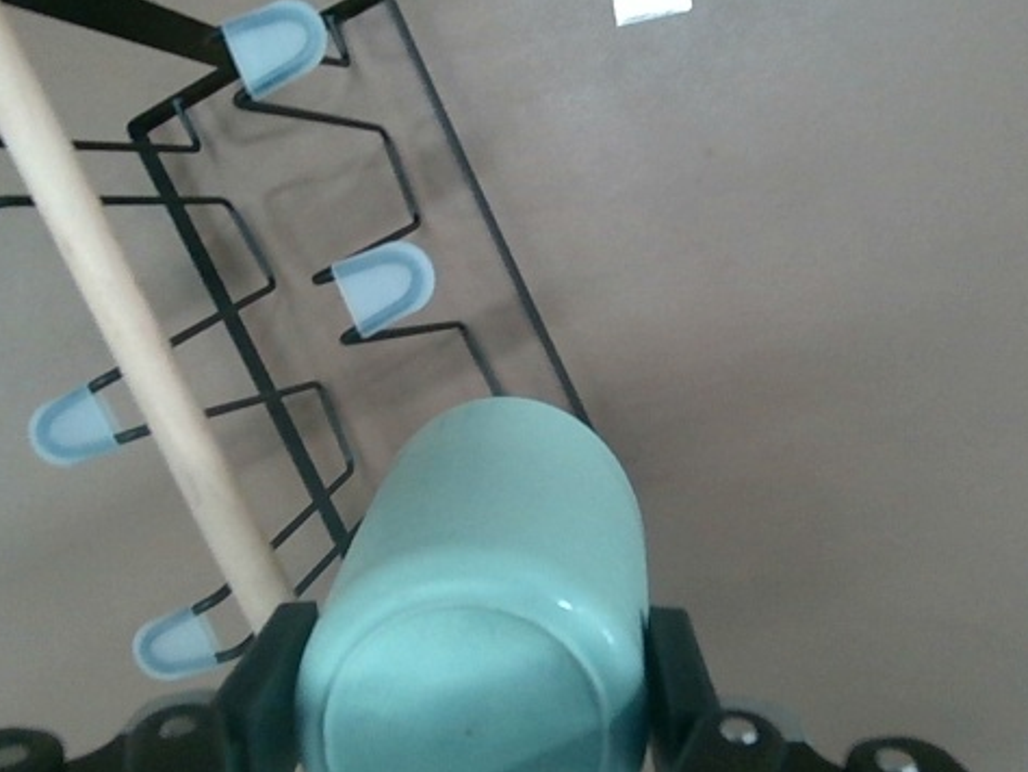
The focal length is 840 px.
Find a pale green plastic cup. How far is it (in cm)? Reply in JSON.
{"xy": [473, 679], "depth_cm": 12.8}
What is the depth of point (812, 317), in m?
0.353
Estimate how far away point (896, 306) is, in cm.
34.8
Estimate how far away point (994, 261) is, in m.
0.340
